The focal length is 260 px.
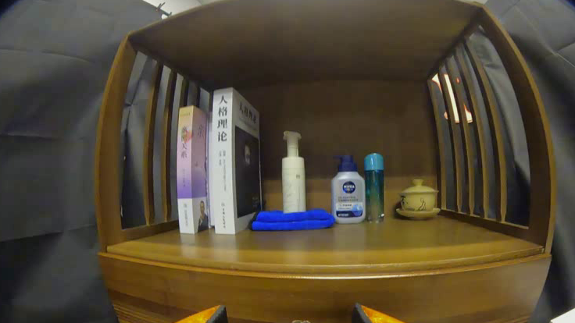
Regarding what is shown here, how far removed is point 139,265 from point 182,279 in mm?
64

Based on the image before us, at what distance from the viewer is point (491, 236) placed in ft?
0.81

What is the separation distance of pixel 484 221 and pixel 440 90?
34.2 centimetres

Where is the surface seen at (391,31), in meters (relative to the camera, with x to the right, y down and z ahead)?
(0.171, -0.270, 0.362)

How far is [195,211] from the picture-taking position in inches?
15.20

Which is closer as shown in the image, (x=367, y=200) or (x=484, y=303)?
(x=484, y=303)

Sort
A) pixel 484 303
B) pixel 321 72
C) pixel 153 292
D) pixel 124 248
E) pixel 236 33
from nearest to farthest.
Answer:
1. pixel 484 303
2. pixel 153 292
3. pixel 124 248
4. pixel 236 33
5. pixel 321 72

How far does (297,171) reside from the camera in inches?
18.30

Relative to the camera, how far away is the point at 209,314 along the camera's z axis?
0.11m

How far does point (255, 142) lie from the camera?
1.683ft

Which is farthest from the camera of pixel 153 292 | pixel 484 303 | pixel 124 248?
pixel 124 248

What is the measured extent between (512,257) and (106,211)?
49.0 cm

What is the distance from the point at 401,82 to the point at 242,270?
1.896 feet

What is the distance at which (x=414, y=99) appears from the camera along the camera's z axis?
1.777ft

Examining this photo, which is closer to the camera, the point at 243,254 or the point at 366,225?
the point at 243,254

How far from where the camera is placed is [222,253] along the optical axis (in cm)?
25.9

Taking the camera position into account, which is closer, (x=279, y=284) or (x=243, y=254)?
(x=279, y=284)

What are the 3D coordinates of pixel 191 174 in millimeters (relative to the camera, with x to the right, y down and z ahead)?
(-152, 19, 386)

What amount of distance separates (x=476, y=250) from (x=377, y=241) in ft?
0.41

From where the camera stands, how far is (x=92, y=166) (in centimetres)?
70.3

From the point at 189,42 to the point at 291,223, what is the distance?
1.314 feet

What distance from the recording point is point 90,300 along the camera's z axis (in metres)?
0.52

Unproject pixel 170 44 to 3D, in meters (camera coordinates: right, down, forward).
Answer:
(-0.201, -0.250, 0.373)
